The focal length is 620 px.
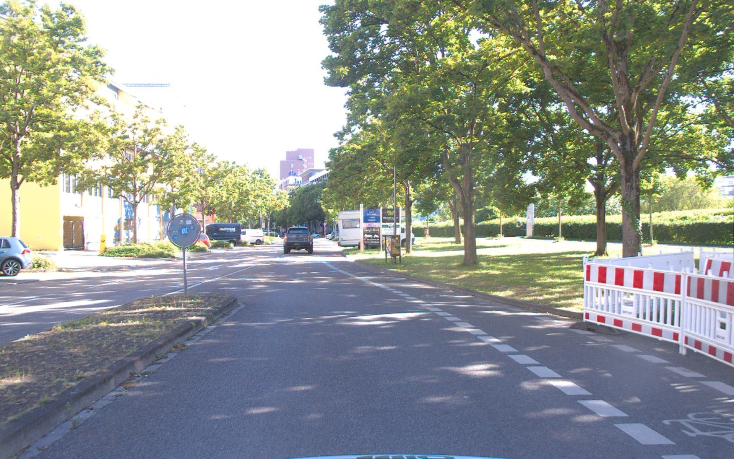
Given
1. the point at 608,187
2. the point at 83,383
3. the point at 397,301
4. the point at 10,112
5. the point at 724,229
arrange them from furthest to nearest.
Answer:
the point at 724,229
the point at 608,187
the point at 10,112
the point at 397,301
the point at 83,383

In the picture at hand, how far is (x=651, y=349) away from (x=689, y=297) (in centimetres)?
83

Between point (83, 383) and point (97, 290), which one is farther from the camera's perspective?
point (97, 290)

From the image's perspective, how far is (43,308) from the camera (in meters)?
13.4

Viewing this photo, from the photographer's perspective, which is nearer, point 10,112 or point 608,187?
point 10,112

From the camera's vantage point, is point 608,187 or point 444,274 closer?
point 444,274

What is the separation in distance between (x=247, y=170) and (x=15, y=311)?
62093 mm

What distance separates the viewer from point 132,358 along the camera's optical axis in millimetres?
6742

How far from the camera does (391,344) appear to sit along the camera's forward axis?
8.41 meters

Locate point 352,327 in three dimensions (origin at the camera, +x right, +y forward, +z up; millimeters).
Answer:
(-329, 9948, -1567)

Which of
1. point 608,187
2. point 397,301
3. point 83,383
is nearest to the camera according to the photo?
point 83,383

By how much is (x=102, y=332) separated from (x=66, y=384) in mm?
2889

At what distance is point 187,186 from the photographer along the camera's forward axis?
50571 millimetres

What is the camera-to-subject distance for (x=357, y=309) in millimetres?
12188

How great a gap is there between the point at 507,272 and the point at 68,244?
3990cm

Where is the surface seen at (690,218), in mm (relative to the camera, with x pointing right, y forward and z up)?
(24203, 47121, 498)

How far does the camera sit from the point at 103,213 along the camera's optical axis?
52.7 m

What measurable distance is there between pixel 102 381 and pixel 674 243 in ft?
134

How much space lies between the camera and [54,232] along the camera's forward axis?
44.8 metres

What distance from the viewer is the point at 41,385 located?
545 centimetres

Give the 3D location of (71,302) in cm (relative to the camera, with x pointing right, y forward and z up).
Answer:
(-692, 1418, -169)

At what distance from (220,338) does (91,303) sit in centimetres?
638

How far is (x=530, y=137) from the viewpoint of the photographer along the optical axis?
3272 cm
